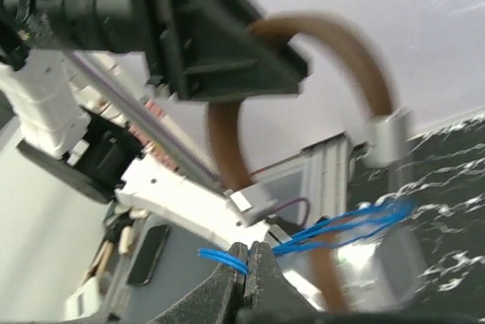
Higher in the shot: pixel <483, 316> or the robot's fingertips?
the robot's fingertips
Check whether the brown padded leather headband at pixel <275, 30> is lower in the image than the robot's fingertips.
no
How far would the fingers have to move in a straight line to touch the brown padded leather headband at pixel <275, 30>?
approx. 16.6 cm
